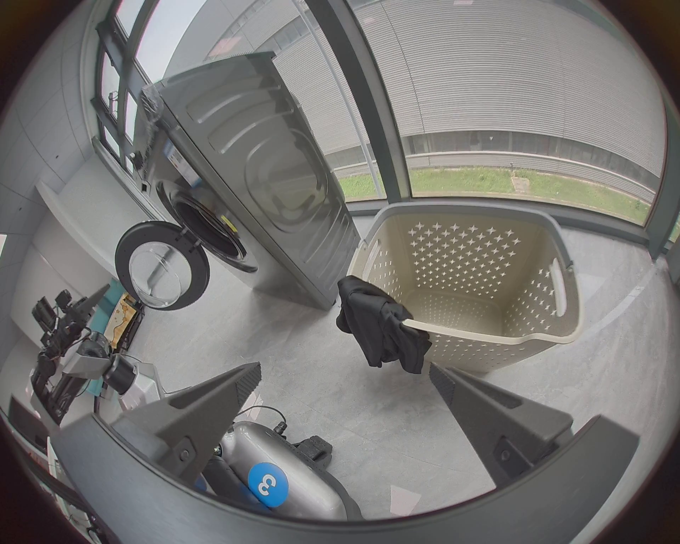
The spot at [296, 268] appears at a camera distance of 53.5cm.
The spot at [261, 215] appears at a camera distance of 41.2cm.
The spot at [470, 361] appears at a camera distance of 33.1cm.
The spot at [282, 245] appears at a camera distance of 47.9cm.
